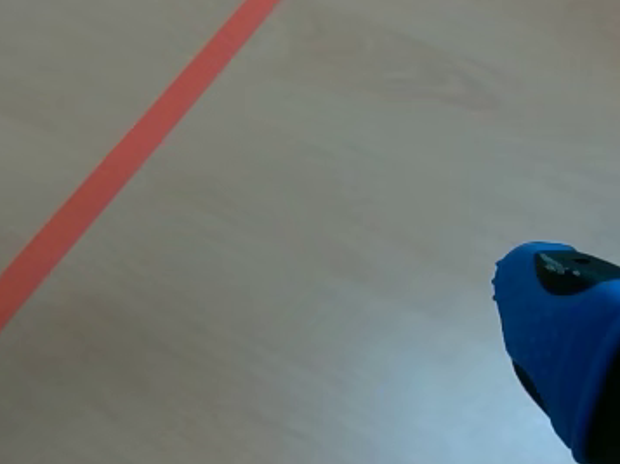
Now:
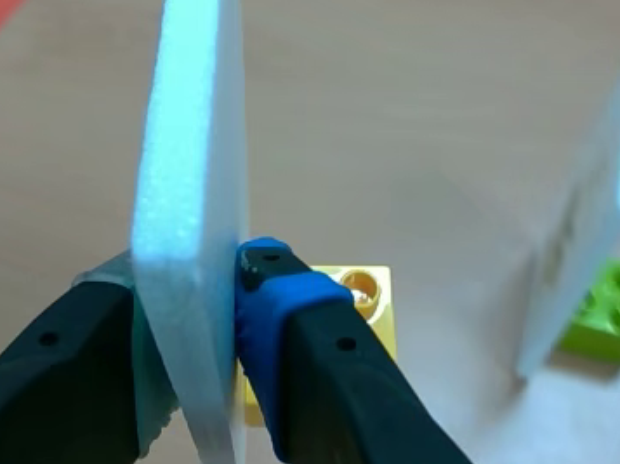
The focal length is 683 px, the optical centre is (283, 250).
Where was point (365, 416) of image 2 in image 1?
on the gripper
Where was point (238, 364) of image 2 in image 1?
on the gripper
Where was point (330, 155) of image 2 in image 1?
[557, 199]
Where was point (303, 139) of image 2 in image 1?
[533, 180]
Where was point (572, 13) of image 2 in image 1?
out of view
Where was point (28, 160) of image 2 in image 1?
[294, 158]
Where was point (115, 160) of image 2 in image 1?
[370, 171]
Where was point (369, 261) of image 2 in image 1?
hidden
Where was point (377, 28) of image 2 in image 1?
[599, 83]
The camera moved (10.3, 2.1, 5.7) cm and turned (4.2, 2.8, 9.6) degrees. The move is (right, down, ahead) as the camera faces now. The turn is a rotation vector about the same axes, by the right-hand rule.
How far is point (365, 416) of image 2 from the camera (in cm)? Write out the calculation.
In image 1: it moves with the camera, so can't triangulate
Estimated depth ≈ 7.5 cm
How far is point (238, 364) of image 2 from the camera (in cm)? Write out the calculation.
In image 1: it moves with the camera, so can't triangulate
Estimated depth ≈ 11.8 cm
